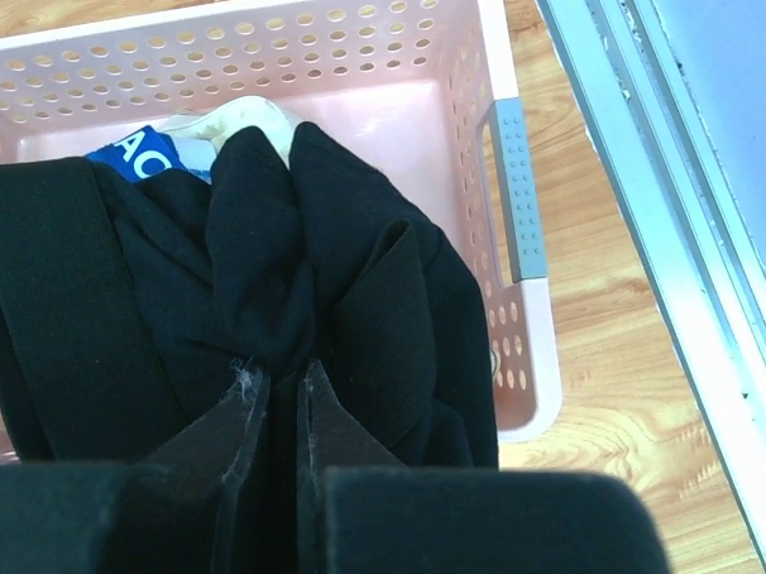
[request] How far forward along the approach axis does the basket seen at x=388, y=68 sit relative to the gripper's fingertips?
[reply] About 8.5 inches
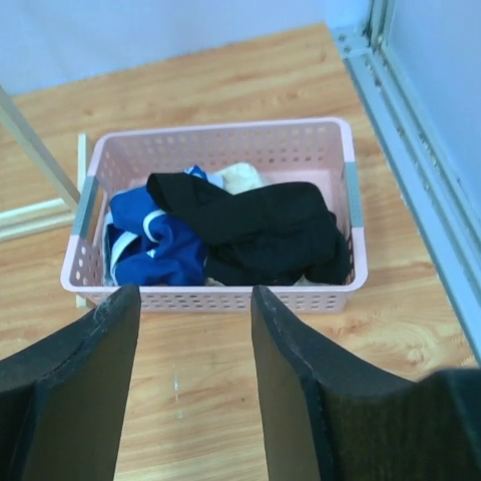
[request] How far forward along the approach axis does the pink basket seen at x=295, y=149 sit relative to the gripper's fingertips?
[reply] About 13.1 inches
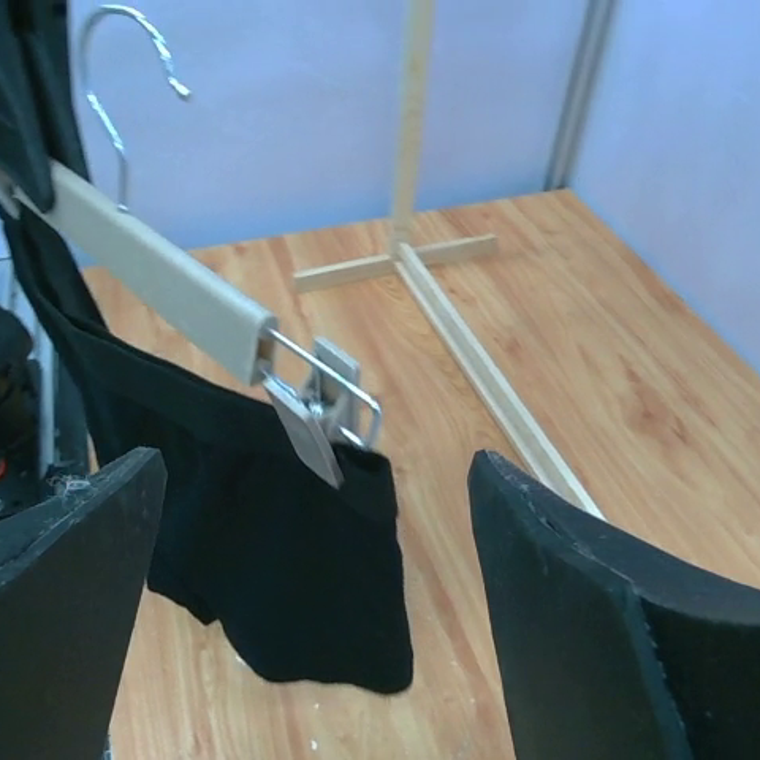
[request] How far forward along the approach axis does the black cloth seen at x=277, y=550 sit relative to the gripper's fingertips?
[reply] About 2.2 inches
